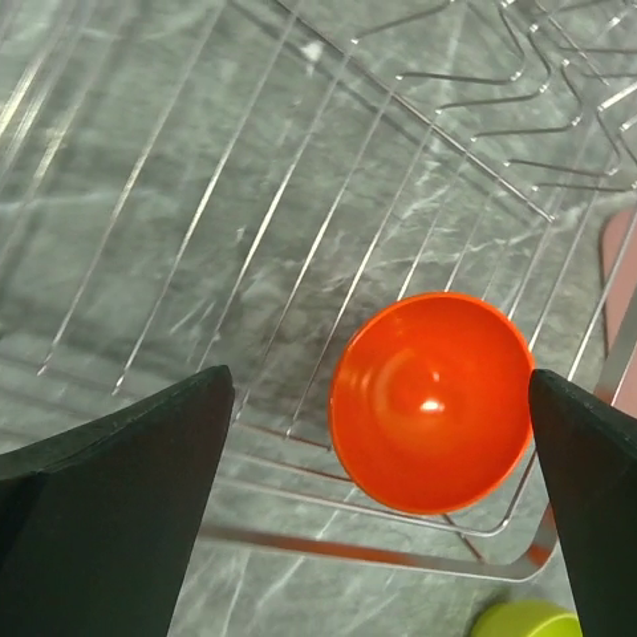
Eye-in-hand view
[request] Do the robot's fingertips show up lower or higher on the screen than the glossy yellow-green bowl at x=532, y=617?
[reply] higher
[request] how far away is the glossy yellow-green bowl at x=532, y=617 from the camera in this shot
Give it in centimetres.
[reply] 39.3
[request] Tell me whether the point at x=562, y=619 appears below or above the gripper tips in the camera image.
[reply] below
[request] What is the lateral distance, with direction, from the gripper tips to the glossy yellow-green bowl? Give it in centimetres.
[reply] right by 10.9
